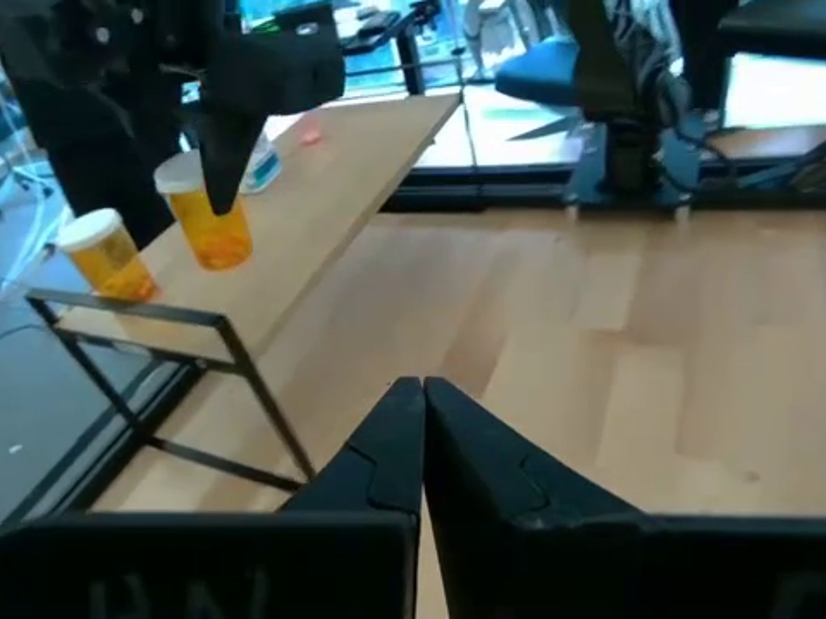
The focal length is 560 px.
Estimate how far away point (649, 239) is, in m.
0.55
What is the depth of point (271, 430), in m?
0.49
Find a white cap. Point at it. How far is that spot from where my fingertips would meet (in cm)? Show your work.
Where the fingertips would meet: at (419, 412), depth ≈ 11.0 cm
White cap: at (93, 226), depth ≈ 39.5 cm
Forward = object depth - fingertip depth = 39.5 - 11.0 = 28.5 cm
Right of the fingertips ≈ -20.5 cm
Down from the fingertips ≈ -8.2 cm
Total distance = √(forward² + right² + down²) = √(28.5² + (-20.5)² + (-8.2)²) = 36.1 cm
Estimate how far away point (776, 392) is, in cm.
38.6
